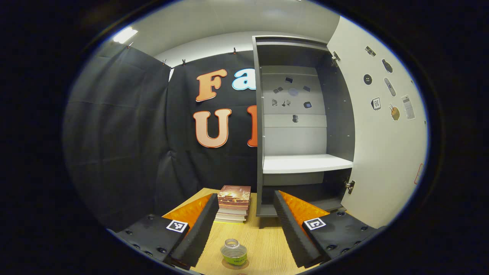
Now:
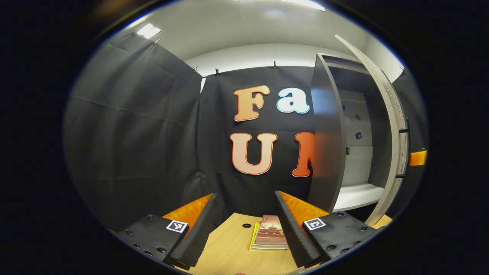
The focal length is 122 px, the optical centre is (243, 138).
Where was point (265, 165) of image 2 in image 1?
[223, 138]
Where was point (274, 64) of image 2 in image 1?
[234, 50]
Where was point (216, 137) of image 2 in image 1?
[183, 118]
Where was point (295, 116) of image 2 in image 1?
[248, 92]
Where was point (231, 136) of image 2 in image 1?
[194, 114]
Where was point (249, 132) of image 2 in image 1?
[208, 110]
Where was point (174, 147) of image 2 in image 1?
[147, 129]
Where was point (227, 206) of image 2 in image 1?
[200, 184]
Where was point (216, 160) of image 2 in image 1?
[183, 139]
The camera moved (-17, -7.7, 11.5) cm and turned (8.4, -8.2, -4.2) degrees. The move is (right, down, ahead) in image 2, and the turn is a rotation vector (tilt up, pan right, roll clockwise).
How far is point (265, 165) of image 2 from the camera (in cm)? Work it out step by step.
Same point in image 1: (223, 138)
Lens distortion: too large to triangulate
Depth ≈ 78.1 cm
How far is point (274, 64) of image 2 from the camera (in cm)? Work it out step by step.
Same point in image 1: (234, 50)
Lens distortion: too large to triangulate
Depth ≈ 91.3 cm
